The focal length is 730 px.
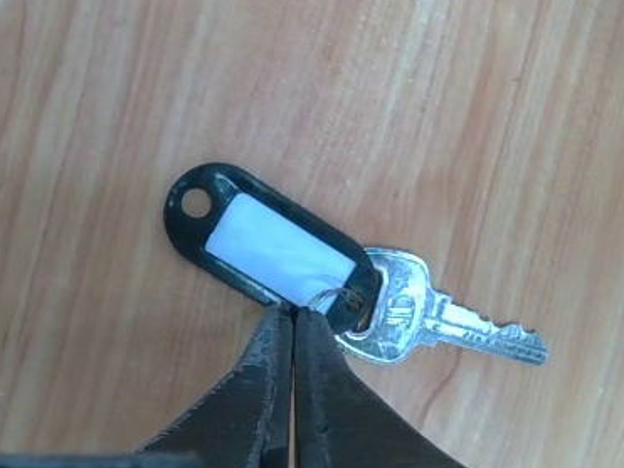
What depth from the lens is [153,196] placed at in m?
0.150

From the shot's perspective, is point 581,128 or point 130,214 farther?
point 581,128

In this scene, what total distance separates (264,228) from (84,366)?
47 mm

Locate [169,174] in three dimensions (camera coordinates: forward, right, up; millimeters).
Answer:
(150, -30, 12)

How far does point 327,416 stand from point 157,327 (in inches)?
2.68

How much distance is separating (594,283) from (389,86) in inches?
2.68

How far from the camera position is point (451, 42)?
0.162m

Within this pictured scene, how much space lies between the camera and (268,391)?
0.101 meters

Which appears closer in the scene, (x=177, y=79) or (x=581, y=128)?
(x=177, y=79)

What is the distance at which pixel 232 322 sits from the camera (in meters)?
0.155

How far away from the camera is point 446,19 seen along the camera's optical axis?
0.162 metres

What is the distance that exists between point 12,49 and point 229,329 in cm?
7.1

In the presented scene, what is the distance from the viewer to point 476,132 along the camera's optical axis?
0.540 ft

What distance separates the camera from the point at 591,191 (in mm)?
172

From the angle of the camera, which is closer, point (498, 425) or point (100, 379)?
point (100, 379)

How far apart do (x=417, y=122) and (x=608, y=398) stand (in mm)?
81

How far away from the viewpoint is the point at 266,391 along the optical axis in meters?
0.100

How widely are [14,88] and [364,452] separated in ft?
0.342

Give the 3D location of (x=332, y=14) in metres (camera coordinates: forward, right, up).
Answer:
(0.156, 0.004, 0.047)

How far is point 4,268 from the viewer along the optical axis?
0.473ft

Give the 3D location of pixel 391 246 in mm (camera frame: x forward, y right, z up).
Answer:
(161, 17, -3)
